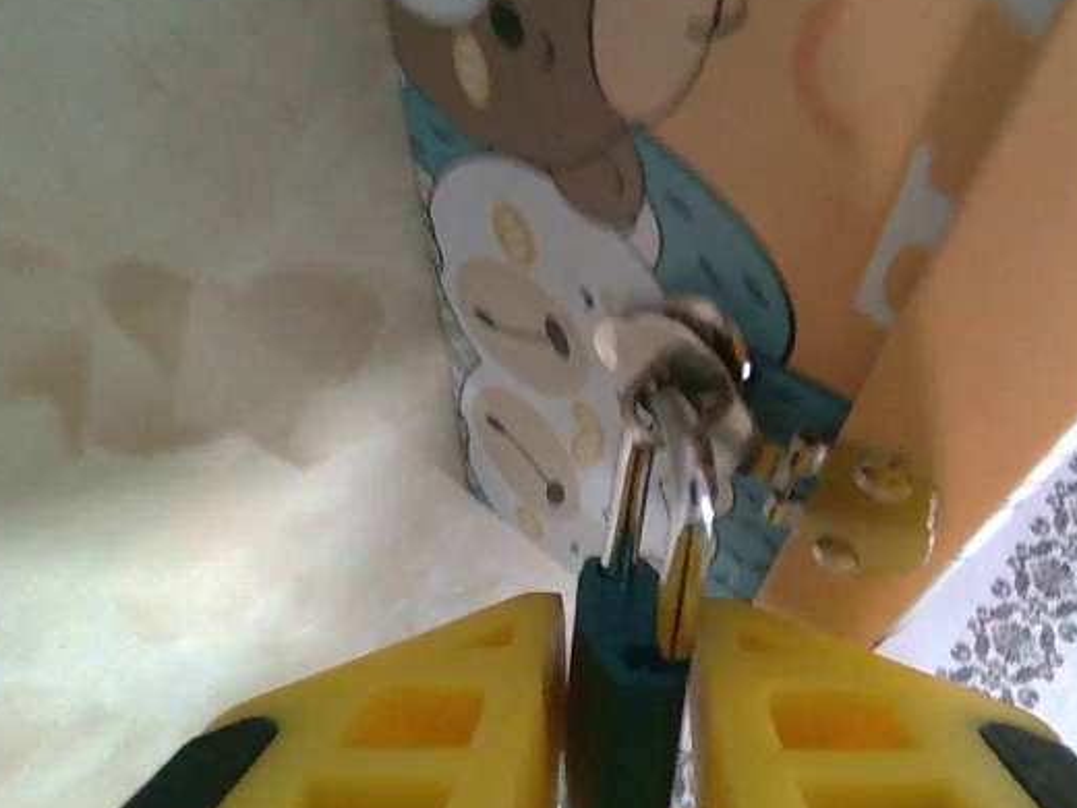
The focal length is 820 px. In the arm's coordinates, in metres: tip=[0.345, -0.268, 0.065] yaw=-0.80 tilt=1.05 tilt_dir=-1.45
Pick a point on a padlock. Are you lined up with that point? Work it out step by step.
Padlock: at (626, 715)
Where the gripper would land if lowered vertically: (330, 411)
Gap right in the image ≈ -0.009 m, ignoring height (the point only appears right of the landing spot because of the viewpoint)
Gap up in the image ≈ 0.015 m, ignoring height (the point only appears below the landing spot because of the viewpoint)
Image right, in the arm's axes = (cos(yaw), sin(yaw)) = (cos(-0.80), sin(-0.80)) = (0.697, -0.717)
Image up, in the arm's axes = (-sin(yaw), cos(yaw)) = (0.717, 0.697)
Move = gap right × image right + gap up × image up = -0.009 × (0.697, -0.717) + 0.015 × (0.717, 0.697) = (0.004, 0.017) m
Goal = tip + move = (0.345, -0.268) + (0.004, 0.017) = (0.349, -0.251) m
Length of the move = √(0.004² + 0.017²) = 0.017 m
Lined up (within 0.02 m)? 0.017 < 0.02, so yes
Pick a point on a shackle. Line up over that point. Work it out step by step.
Shackle: at (634, 469)
Where the gripper would land if lowered vertically: (330, 411)
Gap right in the image ≈ 0.010 m
Gap up in the image ≈ 0.021 m, ignoring height (the point only appears below the landing spot because of the viewpoint)
Image right, in the arm's axes = (cos(yaw), sin(yaw)) = (cos(-0.80), sin(-0.80)) = (0.697, -0.717)
Image up, in the arm's axes = (-sin(yaw), cos(yaw)) = (0.717, 0.697)
Move = gap right × image right + gap up × image up = 0.010 × (0.697, -0.717) + 0.021 × (0.717, 0.697) = (0.022, 0.007) m
Goal = tip + move = (0.345, -0.268) + (0.022, 0.007) = (0.367, -0.261) m
Length of the move = √(0.022² + 0.007²) = 0.023 m
Lined up before moving (within 0.02 m)? 0.023 ≥ 0.02, so no
